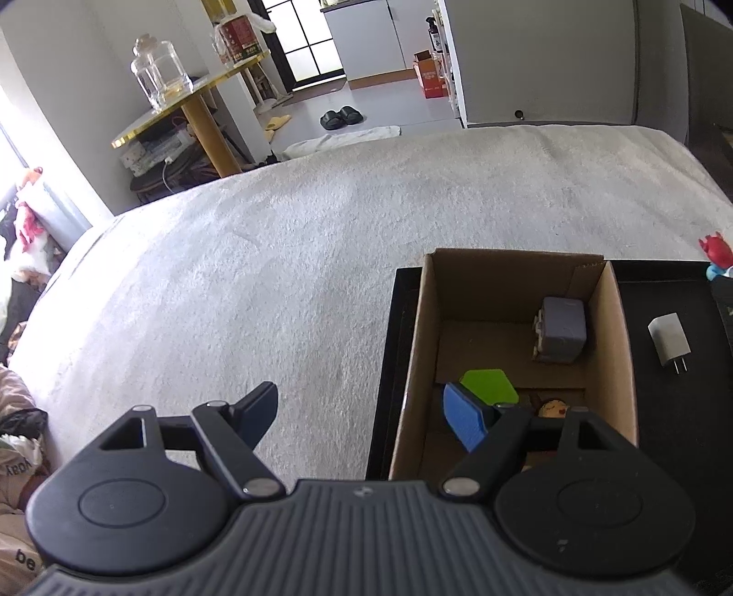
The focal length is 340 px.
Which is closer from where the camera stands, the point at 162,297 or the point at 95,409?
the point at 95,409

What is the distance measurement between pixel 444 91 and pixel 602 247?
1.927 metres

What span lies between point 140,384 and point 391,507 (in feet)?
1.605

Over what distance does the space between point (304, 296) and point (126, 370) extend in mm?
325

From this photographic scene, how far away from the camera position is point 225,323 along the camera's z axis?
431 millimetres

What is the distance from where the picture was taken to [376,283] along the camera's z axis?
40.1 centimetres

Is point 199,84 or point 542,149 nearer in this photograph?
point 542,149

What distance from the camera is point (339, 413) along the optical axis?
0.308m

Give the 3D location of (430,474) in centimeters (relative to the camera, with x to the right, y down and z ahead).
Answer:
(5.6, 13.6, 24.6)

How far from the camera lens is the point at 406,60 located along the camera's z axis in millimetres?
2097

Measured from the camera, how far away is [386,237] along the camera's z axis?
0.454 m

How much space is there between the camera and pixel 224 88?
1338 mm

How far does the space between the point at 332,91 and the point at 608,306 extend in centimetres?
290.5

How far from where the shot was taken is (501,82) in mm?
1191

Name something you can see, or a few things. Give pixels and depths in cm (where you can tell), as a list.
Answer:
- glass jar (160, 74)
- green block (490, 388): 22.7 cm
- white charger plug (669, 342)
- black tray (677, 412)
- grey cube (561, 330): 24.0 cm
- brown cardboard box (614, 330): 19.6 cm

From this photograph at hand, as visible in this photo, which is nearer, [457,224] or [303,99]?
[457,224]

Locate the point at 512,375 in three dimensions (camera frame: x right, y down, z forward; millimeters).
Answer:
(133, 61, 274)

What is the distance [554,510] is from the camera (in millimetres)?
47
